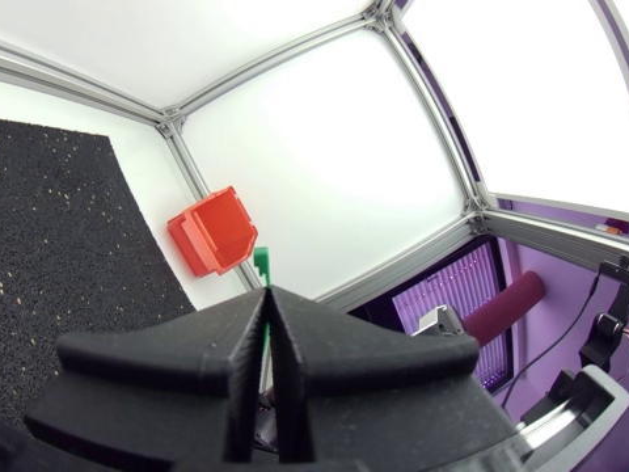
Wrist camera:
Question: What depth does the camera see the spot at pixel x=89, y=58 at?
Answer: 32.9 cm.

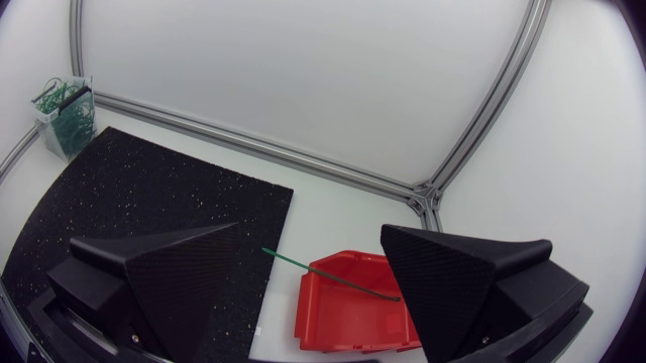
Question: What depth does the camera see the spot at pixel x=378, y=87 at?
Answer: 46.5 cm.

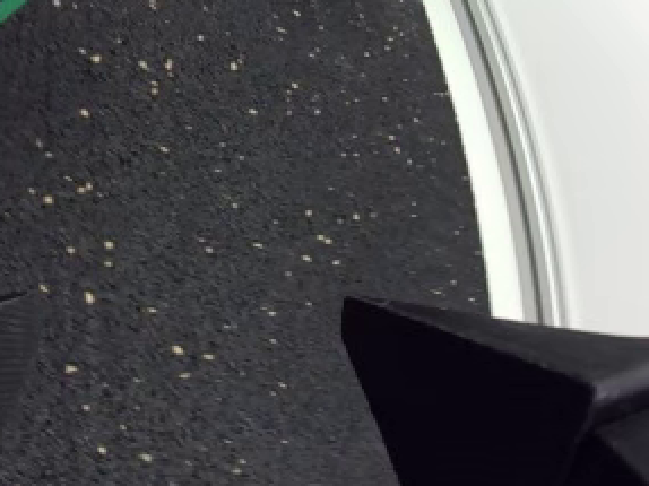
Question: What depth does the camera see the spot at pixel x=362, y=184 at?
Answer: 39.8 cm.

